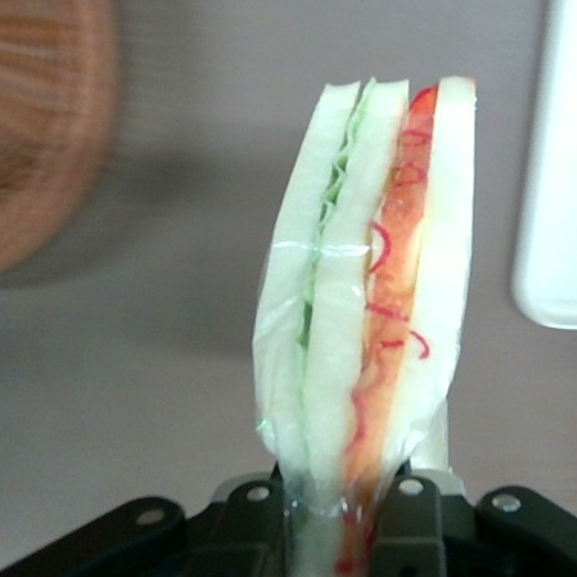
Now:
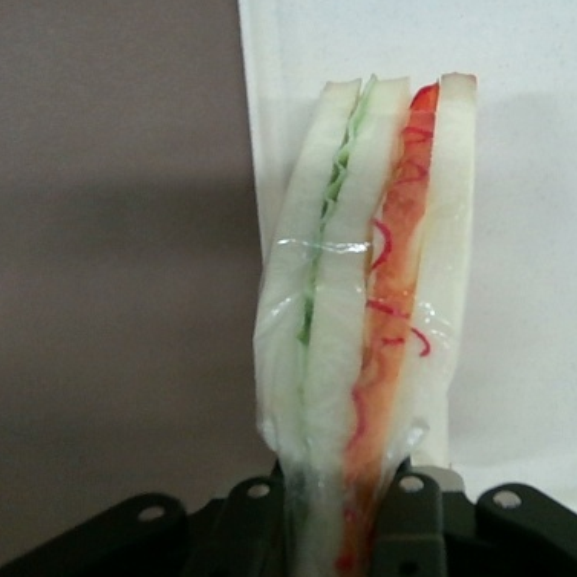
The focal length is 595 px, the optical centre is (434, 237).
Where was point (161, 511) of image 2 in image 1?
on the gripper
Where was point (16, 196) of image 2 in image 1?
hidden
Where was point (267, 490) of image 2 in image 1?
on the gripper
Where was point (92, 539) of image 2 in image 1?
on the gripper
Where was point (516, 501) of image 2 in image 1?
on the gripper
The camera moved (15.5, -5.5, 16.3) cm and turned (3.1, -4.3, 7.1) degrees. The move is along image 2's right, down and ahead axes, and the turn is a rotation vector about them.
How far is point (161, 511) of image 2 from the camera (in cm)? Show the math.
Same point in image 1: it moves with the camera, so can't triangulate
Estimated depth ≈ 10.8 cm
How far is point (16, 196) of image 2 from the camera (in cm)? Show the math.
Same point in image 1: hidden, so can't triangulate
Estimated depth ≈ 22.4 cm
